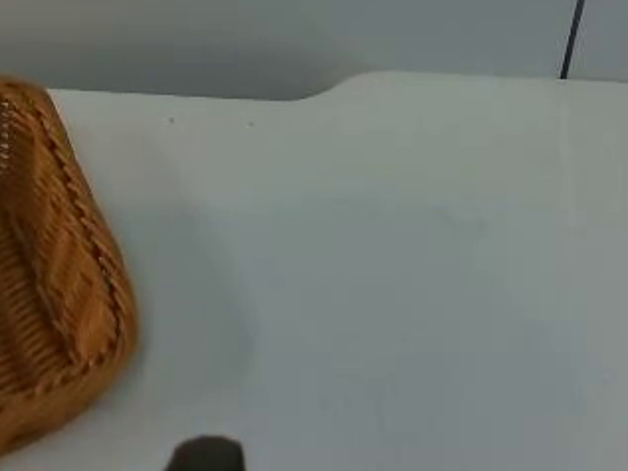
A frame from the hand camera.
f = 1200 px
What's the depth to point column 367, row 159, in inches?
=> Approx. 25.7in
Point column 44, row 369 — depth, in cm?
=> Approx. 55.6cm
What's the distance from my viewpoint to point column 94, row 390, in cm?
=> Approx. 49.4cm
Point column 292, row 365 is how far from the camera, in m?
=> Approx. 0.568m
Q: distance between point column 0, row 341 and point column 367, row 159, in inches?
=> Approx. 8.5in
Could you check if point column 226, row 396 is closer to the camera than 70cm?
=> Yes
